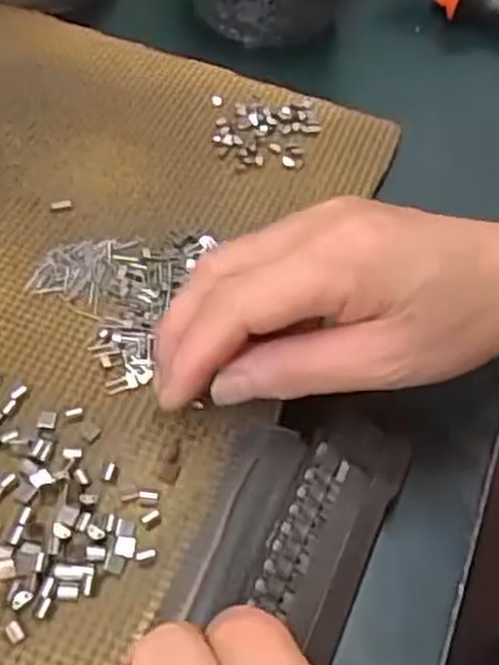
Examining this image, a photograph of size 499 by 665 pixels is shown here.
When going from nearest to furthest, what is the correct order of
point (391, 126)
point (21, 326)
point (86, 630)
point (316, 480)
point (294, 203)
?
point (86, 630)
point (316, 480)
point (21, 326)
point (294, 203)
point (391, 126)

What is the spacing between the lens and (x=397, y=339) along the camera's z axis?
0.829 ft

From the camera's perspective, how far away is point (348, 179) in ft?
1.284

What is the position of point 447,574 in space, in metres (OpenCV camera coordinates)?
(0.070, 0.087, 0.286)

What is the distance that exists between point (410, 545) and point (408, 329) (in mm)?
88

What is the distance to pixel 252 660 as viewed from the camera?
19.1 cm

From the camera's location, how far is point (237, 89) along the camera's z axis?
426 millimetres

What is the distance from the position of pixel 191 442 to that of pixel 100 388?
4.2cm

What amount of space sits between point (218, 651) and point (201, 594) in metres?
0.067

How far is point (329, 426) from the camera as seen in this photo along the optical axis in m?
0.301

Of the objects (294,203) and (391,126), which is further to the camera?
(391,126)

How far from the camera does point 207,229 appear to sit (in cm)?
36.3

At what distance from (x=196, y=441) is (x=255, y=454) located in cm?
2.3

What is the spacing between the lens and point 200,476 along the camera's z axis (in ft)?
0.944

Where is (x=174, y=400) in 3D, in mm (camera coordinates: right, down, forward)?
(-25, 23, 264)

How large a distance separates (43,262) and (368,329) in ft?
0.508

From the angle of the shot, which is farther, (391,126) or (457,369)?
(391,126)

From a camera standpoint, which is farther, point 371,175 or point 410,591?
point 371,175

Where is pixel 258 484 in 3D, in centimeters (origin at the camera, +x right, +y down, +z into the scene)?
(0.3, 5.5, 28.6)

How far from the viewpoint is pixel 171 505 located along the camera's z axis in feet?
0.917

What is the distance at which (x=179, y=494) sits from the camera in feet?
0.927

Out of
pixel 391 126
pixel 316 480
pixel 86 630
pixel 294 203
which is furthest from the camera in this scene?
pixel 391 126
